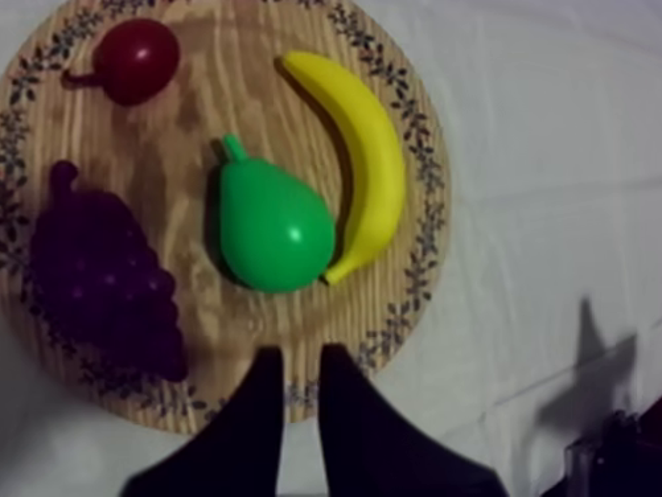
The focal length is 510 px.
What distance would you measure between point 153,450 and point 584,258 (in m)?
0.422

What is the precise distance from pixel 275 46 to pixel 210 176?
0.350 ft

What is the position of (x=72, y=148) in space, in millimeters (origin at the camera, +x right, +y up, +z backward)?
(-159, 62, -282)

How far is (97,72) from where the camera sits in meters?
0.279

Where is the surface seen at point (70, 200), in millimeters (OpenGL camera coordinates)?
(-140, 26, -250)

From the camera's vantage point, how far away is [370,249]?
1.092 ft

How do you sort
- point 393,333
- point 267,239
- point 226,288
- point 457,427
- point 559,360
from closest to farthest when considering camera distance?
1. point 267,239
2. point 226,288
3. point 393,333
4. point 457,427
5. point 559,360

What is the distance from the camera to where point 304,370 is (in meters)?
0.335

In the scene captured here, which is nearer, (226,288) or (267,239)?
(267,239)

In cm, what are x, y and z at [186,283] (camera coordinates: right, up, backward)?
(-9.0, -2.2, -31.1)

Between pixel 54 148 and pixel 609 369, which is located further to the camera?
pixel 609 369

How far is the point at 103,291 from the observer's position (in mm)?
246

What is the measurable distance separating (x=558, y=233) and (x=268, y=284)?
0.994 ft

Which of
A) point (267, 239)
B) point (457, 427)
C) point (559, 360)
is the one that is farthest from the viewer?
point (559, 360)

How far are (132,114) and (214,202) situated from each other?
0.079 metres

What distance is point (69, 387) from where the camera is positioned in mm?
271

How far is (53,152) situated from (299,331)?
197mm

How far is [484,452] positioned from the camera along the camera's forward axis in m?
0.406

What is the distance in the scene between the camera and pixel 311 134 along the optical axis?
35.0 centimetres

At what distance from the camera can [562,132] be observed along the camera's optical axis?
465 millimetres

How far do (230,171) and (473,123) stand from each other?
0.746 feet

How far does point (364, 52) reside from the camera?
1.184 feet
